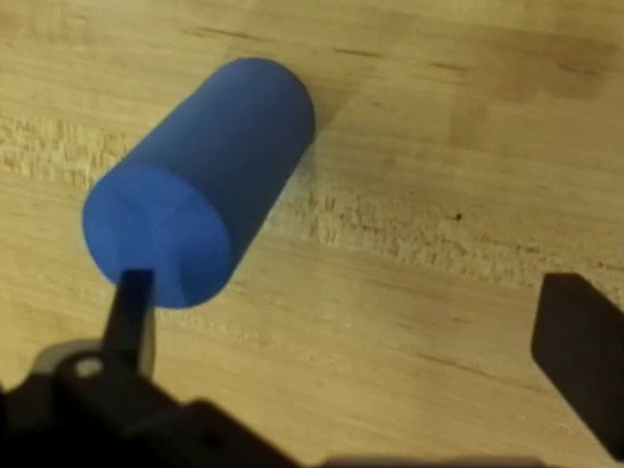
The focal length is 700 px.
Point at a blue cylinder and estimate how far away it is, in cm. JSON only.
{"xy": [182, 199], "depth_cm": 14.6}
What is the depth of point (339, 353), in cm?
24.6
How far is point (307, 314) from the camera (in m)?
0.243
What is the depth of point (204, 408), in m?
0.096
